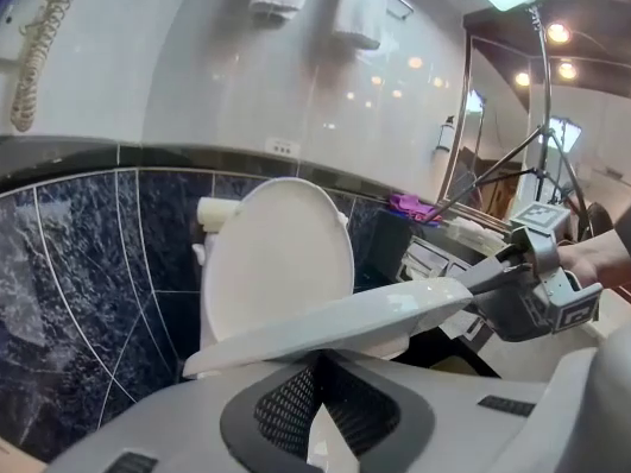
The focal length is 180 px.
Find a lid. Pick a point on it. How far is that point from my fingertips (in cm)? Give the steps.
Where the fingertips would meet: pixel (331, 342), depth ≈ 11.0 cm
Lid: pixel (282, 256), depth ≈ 38.7 cm
Forward = object depth − fingertip depth = 38.7 − 11.0 = 27.7 cm
Right of the fingertips ≈ -8.8 cm
Down from the fingertips ≈ -6.2 cm
Straight-line distance = √(forward² + right² + down²) = √(27.7² + (-8.8)² + (-6.2)²) = 29.7 cm
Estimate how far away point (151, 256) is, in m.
0.453
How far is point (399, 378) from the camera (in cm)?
6.8
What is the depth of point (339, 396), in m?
0.086
